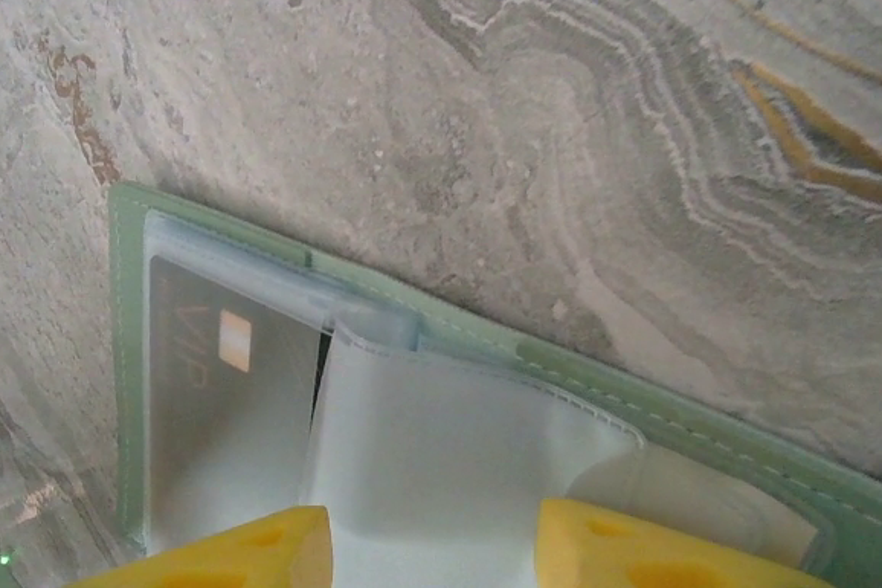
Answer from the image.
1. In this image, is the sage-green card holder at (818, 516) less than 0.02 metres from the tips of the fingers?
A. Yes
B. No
B. No
